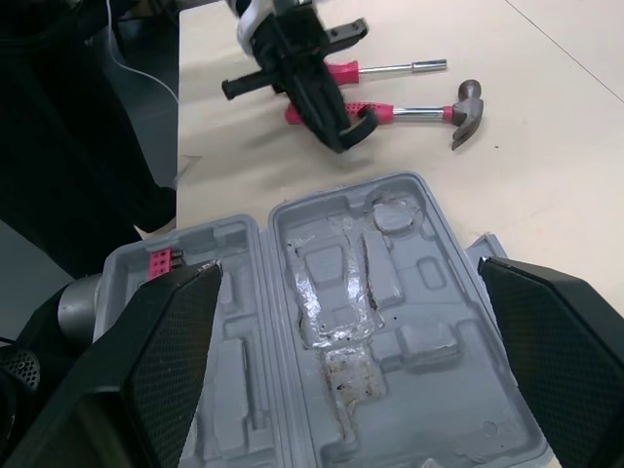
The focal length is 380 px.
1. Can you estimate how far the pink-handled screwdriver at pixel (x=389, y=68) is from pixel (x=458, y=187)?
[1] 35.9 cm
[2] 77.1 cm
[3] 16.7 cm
3
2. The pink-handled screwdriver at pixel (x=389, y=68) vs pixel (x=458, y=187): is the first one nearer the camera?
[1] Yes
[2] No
2
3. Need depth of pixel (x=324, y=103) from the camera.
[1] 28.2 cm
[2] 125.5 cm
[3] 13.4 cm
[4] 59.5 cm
1
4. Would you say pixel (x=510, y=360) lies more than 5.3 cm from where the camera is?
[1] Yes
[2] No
1
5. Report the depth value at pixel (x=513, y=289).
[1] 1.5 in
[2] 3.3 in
2
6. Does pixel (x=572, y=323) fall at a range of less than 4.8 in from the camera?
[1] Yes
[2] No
1
